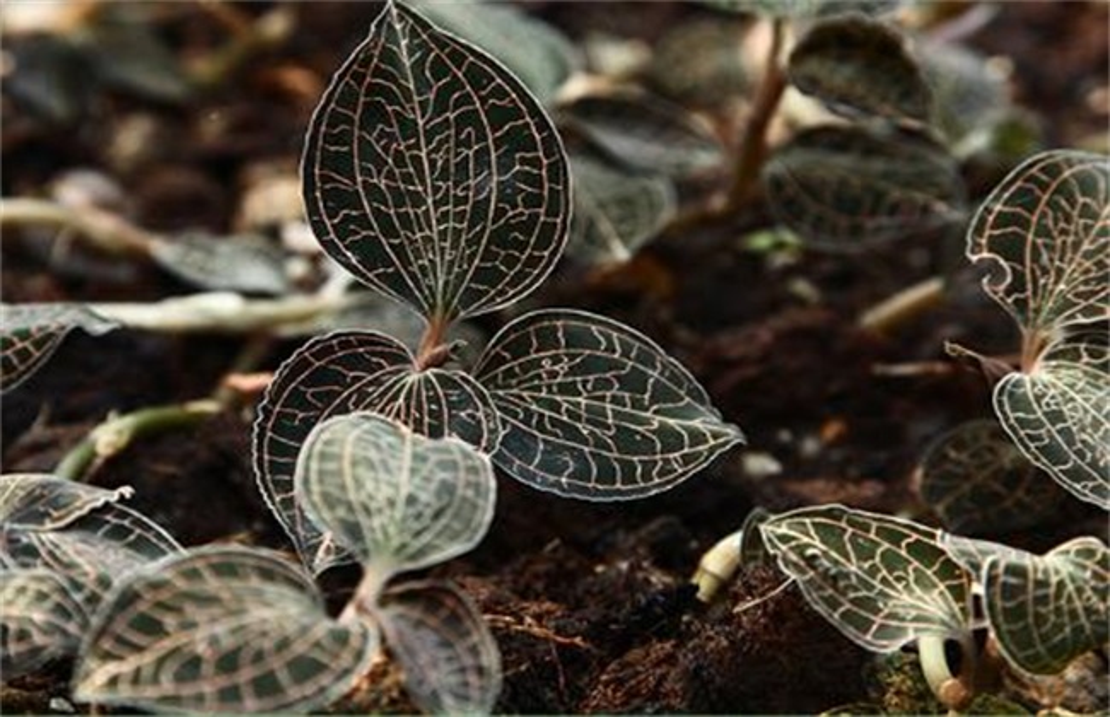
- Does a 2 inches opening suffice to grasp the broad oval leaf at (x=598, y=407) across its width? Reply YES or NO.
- YES
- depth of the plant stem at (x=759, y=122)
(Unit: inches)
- 18.7 inches from the camera.
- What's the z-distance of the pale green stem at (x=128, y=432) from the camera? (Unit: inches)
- About 16.5 inches.
